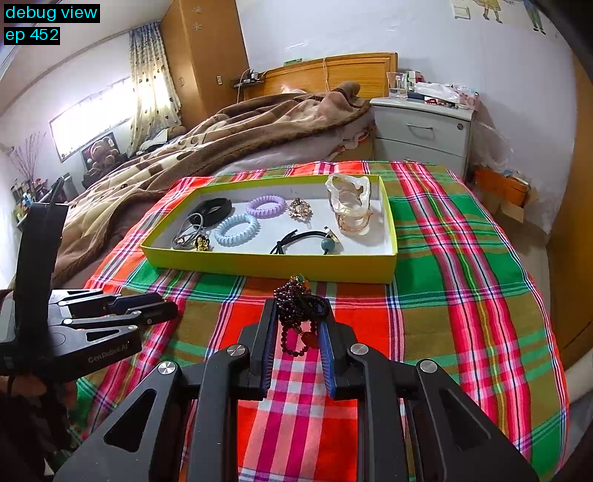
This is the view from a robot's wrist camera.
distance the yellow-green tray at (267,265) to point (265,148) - 20.4 inches
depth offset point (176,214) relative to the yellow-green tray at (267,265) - 4.1 inches
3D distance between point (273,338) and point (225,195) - 11.2 inches
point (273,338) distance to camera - 3.8 inches
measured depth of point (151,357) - 6.1 inches
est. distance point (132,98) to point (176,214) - 100.0 inches
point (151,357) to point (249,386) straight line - 5.9 inches
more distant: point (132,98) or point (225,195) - point (132,98)
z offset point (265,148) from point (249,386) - 21.4 inches
